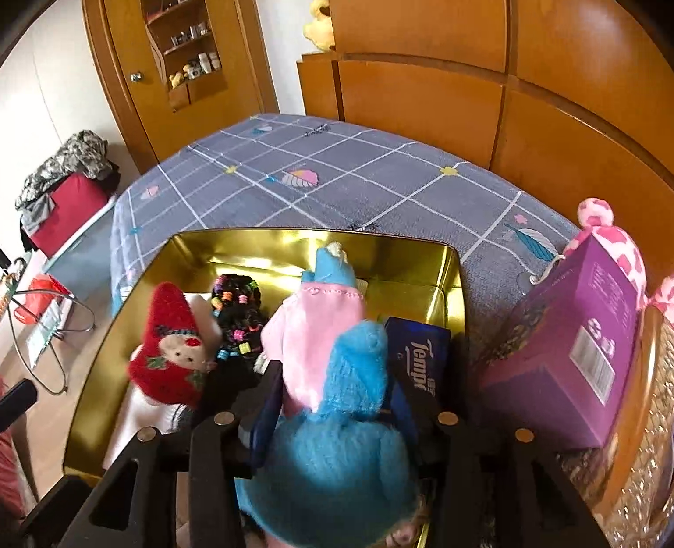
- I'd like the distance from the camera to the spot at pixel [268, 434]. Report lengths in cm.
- 7.8 cm
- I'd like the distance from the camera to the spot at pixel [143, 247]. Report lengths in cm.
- 33.1 cm
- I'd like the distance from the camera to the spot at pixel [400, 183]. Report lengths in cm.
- 34.1 cm
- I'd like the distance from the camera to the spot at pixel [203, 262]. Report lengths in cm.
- 27.8 cm
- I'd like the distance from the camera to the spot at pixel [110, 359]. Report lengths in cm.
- 17.1 cm
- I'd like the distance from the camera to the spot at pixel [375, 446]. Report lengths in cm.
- 7.5 cm
